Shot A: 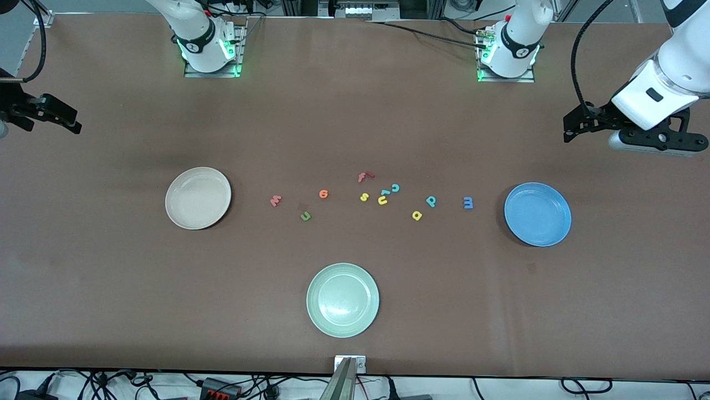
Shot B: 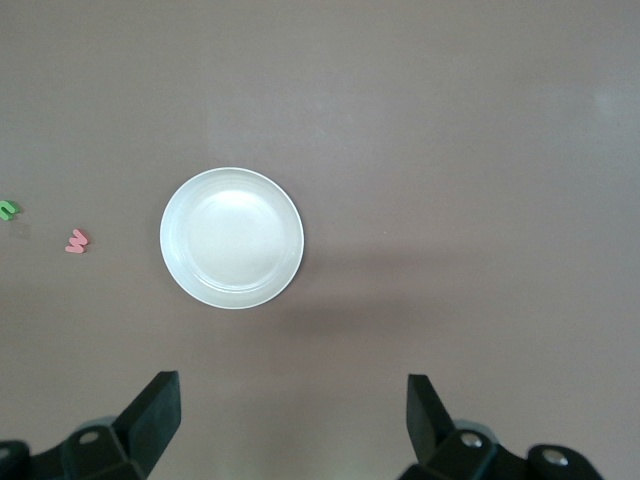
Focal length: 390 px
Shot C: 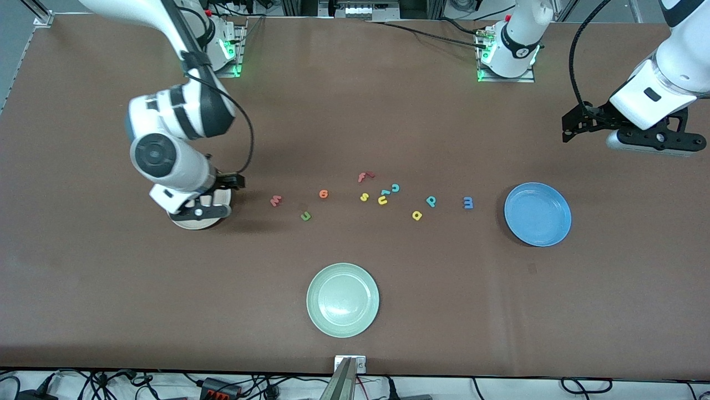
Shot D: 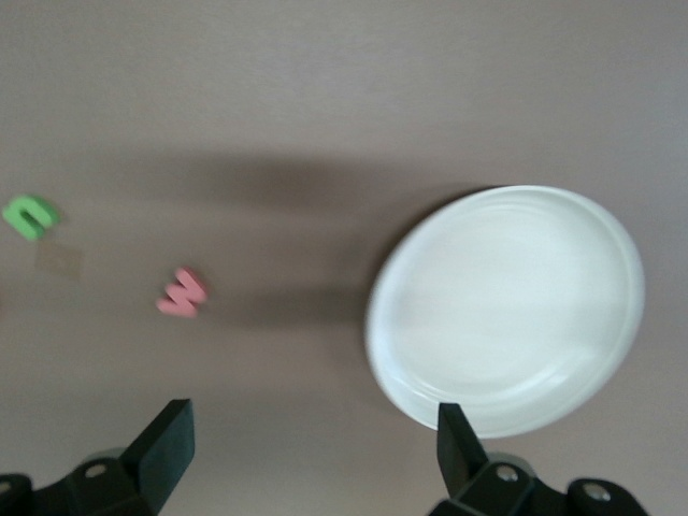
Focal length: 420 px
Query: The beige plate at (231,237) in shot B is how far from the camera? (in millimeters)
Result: About 555 mm from the camera.
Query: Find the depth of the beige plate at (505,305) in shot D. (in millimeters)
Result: It's about 314 mm away.
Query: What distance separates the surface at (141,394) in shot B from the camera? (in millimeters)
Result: I'd estimate 130 mm.
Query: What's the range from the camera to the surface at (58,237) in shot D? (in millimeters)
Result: 277 mm from the camera.
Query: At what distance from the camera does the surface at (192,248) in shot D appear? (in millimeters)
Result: It's about 287 mm away.
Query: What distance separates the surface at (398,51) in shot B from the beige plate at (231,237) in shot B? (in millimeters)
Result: 346 mm or so.
